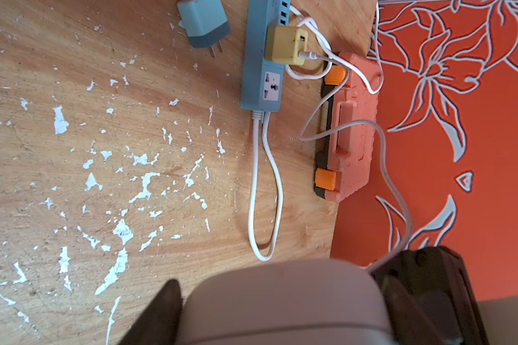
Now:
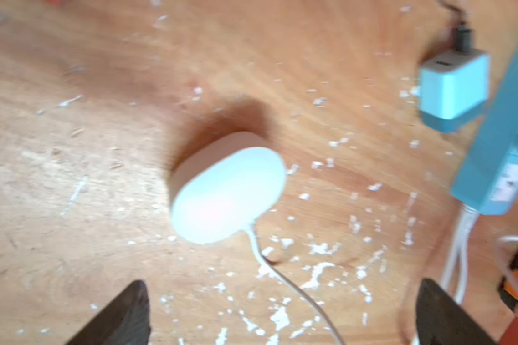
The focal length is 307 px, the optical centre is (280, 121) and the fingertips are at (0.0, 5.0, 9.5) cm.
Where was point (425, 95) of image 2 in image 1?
[186, 23]
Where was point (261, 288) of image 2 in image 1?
[93, 201]
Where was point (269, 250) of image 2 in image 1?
[90, 162]
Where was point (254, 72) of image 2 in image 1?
[27, 0]
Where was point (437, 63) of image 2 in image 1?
out of view
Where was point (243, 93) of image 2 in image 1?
[20, 17]
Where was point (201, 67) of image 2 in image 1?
out of view
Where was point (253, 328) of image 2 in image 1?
[97, 244]
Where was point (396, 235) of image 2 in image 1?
[208, 145]
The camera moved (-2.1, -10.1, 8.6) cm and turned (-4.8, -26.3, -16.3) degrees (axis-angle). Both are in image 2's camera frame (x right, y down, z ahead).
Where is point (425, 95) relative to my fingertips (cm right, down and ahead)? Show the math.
Same point in image 1: (186, 23)
Lens distortion: small, but non-square pixels can throw off triangulation
Estimated depth: about 21.4 cm
Right of the camera = (x - centre x) * depth / focal length = (425 - 280) * 21.4 / 307 = 10.1 cm
Down from the camera = (y - centre y) * depth / focal length = (95 - 121) * 21.4 / 307 = -1.8 cm
Offset = (right, down, depth) - fingertips = (10.1, -1.8, 21.4) - (0.0, 5.0, 9.5) = (10.1, -6.8, 11.9) cm
Between the fingers? no
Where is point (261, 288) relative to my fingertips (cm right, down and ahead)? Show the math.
Same point in image 1: (93, 201)
Lens distortion: small
Without the rotation = (93, 201) rotated by (4.8, 26.3, 16.3) degrees = (244, 136)
Parallax in y = 136 - 288 = -152 px
Pixels from centre = 136 - 121 = 15 px
Depth = (focal length * move down - pixels from centre * move ahead) / parallax = (307 * (-10.1) - 15 * 8.6) / (-152) = (-3100.7 - 129) / (-152) = -3229.7 / (-152) = 21.2 cm
Right of the camera: about -1.3 cm
Down from the camera: about 10.8 cm
Offset = (right, down, depth) - fingertips = (-1.3, 10.8, 21.2) - (0.0, 5.0, 9.5) = (-1.3, 5.8, 11.7) cm
Between the fingers? no
